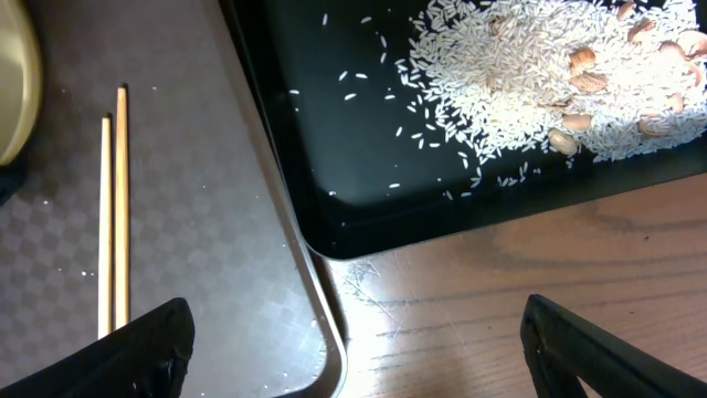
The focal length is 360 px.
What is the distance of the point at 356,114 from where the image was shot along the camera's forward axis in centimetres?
22.9

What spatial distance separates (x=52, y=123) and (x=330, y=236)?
0.655 ft

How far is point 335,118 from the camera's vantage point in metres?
0.230

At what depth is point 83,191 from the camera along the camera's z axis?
244 millimetres

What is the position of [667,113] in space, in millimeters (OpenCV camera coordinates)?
(198, -52, 222)

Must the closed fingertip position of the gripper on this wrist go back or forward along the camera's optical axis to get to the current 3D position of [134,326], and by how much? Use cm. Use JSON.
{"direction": "back", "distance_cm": 1.9}

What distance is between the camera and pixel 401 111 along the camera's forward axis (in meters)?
0.228

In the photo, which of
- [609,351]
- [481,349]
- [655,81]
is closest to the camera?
[609,351]

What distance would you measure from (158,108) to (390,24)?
158 millimetres

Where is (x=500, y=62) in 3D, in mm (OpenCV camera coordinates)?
(93, -83, 219)

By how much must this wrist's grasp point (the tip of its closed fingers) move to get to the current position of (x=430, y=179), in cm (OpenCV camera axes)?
(5.3, -4.6, 14.1)

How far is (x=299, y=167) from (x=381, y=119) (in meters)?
0.061

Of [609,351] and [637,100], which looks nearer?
[609,351]

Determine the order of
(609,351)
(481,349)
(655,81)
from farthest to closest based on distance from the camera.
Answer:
(481,349) > (655,81) > (609,351)

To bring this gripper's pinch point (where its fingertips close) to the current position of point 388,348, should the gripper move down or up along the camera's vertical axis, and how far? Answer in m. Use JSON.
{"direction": "down", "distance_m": 0.077}

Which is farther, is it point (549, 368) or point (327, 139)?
point (327, 139)

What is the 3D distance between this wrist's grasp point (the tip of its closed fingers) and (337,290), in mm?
164

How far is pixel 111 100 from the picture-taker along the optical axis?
0.761ft

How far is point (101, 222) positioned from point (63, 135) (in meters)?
0.063

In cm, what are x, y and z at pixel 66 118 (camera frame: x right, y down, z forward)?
(-18.8, -5.2, 23.5)

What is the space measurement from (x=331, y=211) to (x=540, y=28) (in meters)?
0.171

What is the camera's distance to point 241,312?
0.257m

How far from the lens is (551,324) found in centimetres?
8.4

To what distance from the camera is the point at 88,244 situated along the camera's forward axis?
0.824 ft

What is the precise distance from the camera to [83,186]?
24.3 cm

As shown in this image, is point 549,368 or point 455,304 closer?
point 549,368

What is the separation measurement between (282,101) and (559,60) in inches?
6.80
